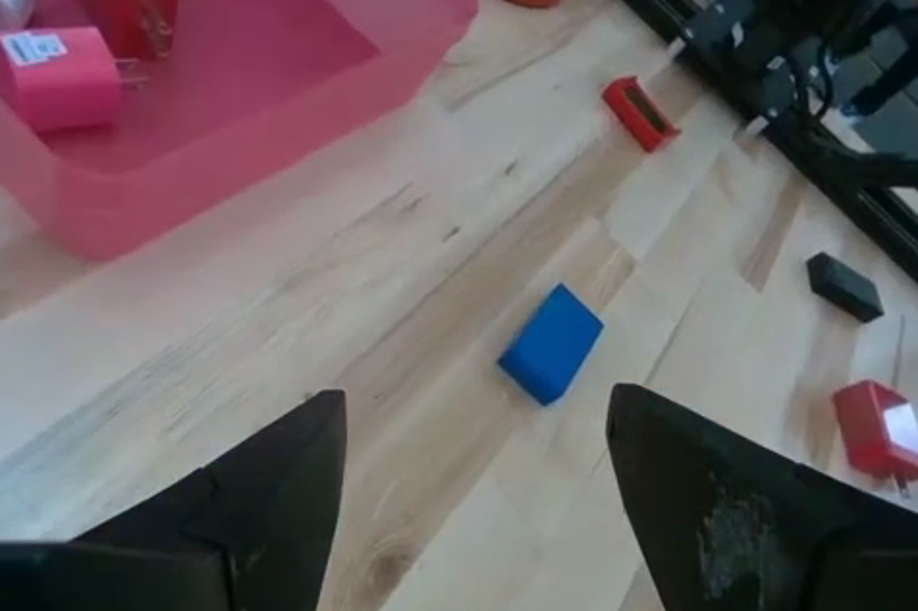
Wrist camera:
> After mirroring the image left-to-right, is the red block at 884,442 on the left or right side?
Left
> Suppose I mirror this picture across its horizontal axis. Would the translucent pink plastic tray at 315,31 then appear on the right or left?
Left
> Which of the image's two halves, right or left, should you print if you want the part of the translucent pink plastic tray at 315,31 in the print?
Left
